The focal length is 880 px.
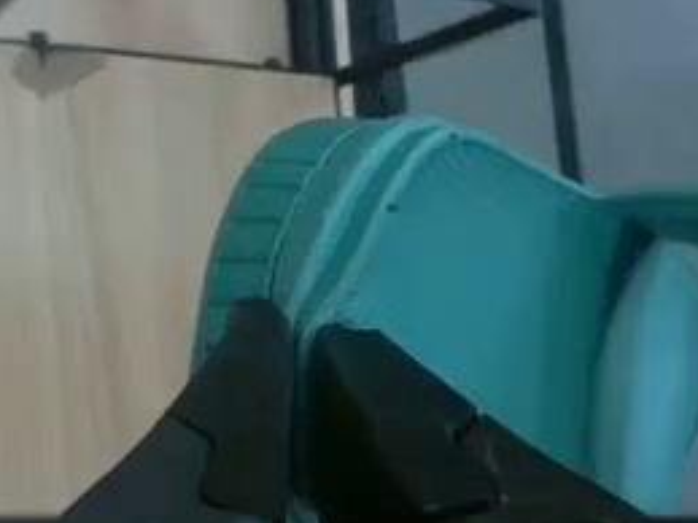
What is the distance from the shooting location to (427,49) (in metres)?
0.410

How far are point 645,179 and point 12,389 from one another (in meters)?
2.170

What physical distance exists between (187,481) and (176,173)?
0.352 meters

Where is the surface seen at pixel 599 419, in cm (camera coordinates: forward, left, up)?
(17.3, -4.5, -2.9)

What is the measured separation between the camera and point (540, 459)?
0.233 ft

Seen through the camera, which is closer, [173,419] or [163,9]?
[173,419]

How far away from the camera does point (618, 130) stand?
2.270 meters

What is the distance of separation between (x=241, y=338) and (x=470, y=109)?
1899 mm

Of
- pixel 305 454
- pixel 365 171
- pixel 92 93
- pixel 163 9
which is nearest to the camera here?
pixel 305 454

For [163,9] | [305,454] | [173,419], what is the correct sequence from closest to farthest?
[173,419] < [305,454] < [163,9]

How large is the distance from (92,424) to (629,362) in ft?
0.847

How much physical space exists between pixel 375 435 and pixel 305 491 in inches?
0.97

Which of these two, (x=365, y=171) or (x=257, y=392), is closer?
(x=257, y=392)

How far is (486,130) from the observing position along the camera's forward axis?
6.476ft

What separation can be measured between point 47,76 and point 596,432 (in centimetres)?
28.3

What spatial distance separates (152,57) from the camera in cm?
39.8

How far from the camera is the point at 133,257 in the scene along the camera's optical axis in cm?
38.6

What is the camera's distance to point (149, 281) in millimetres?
391

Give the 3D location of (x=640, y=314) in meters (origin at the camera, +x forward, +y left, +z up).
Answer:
(0.176, -0.054, -0.009)

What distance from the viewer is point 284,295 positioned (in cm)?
10.6

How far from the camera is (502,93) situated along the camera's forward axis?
2.019m

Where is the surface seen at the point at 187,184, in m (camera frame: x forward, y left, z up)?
(0.407, 0.077, 0.036)
